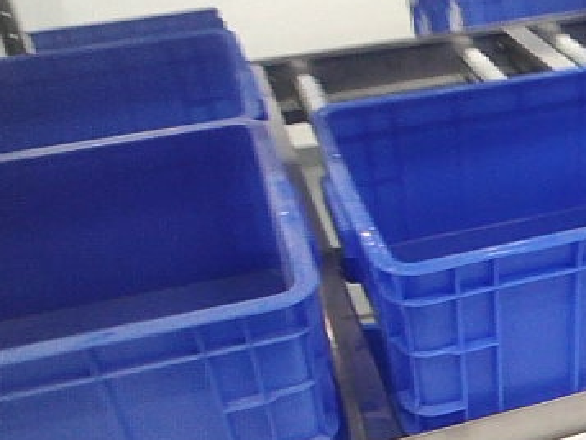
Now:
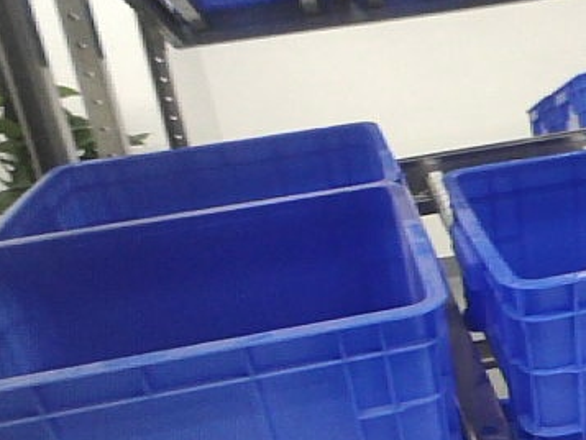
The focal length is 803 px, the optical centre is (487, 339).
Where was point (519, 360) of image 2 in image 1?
[398, 339]
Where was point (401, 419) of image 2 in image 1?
[271, 409]
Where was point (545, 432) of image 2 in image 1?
[427, 411]
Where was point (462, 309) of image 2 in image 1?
[336, 249]
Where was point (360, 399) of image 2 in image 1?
[224, 393]
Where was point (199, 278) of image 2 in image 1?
[33, 227]
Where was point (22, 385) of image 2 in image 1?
out of view
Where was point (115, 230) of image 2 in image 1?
out of view
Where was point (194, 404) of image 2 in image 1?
[31, 408]
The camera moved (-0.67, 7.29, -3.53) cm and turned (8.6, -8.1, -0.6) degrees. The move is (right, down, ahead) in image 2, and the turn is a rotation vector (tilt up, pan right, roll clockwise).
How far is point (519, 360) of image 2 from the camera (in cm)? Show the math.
In image 1: (398, 339)
Lens distortion: small
Corrected for the turn = (398, 339) rotated by (-8.6, 8.1, 0.6) degrees = (511, 460)
Disparity in y = 460 − 360 = 100 px
Pixels from centre = 460 − 339 = 121 px
Depth = (focal length × move down − pixels from centre × move ahead) / disparity = (803 × 7.29 − 121 × (-3.53)) / 100 = (5853.87 − (-427.13)) / 100 = 6281 / 100 = 62.8 cm
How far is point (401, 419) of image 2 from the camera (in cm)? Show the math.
In image 1: (271, 409)
Lens distortion: small
Corrected for the turn = (271, 409) rotated by (-8.6, 8.1, 0.6) degrees = (384, 528)
Disparity in y = 528 − 419 = 109 px
Pixels from centre = 528 − 339 = 189 px
Depth = (focal length × move down − pixels from centre × move ahead) / disparity = (803 × 7.29 − 189 × (-3.53)) / 109 = (5853.87 − (-667.17)) / 109 = 6521.04 / 109 = 59.8 cm
